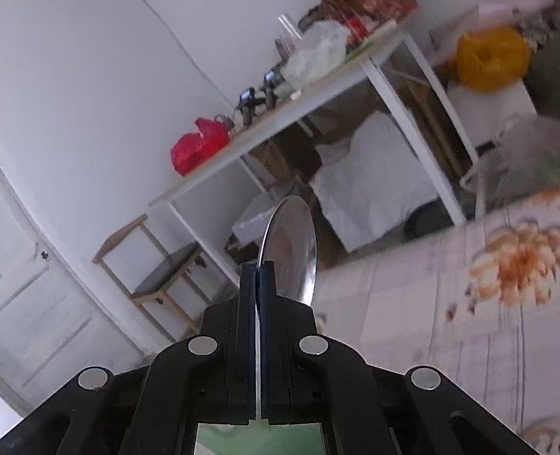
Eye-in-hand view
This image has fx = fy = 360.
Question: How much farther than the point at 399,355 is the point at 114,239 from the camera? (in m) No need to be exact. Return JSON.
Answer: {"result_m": 1.5}

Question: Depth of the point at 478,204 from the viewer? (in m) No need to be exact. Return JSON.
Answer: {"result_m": 1.1}

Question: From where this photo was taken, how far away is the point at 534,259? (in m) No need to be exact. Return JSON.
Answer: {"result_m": 0.3}

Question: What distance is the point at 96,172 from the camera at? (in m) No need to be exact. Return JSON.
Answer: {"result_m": 1.9}

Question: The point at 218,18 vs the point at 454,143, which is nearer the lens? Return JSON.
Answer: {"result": "point at 454,143"}

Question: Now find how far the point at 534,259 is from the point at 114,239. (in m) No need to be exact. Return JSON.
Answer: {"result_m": 2.0}

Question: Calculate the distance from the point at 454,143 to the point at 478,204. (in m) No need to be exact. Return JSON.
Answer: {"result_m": 0.5}

